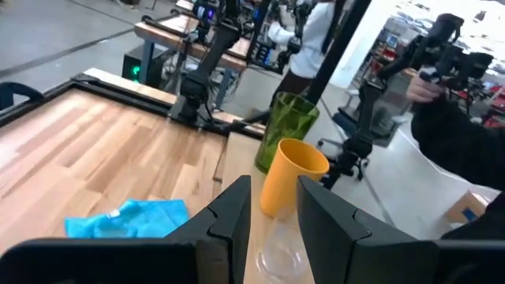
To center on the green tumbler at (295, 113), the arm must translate right.
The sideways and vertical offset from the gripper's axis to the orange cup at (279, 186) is 2.8 centimetres right and 14.2 centimetres down.
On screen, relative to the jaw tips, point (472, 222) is lower.
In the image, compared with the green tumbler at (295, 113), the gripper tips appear lower.
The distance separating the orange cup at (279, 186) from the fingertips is 29.3 centimetres.
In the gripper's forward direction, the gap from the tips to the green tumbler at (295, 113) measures 36.8 centimetres.
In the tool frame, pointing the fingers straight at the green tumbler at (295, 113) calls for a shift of 6.4 centimetres right and 5.4 centimetres down.
